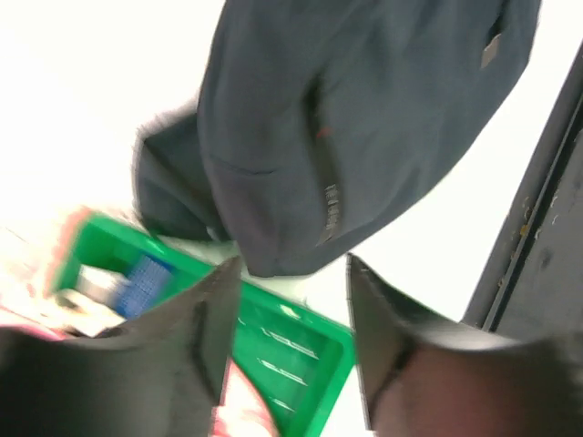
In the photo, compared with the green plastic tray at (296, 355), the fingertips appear higher.
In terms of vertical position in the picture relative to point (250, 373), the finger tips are further up.
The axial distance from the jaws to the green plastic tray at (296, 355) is 1.3 inches.
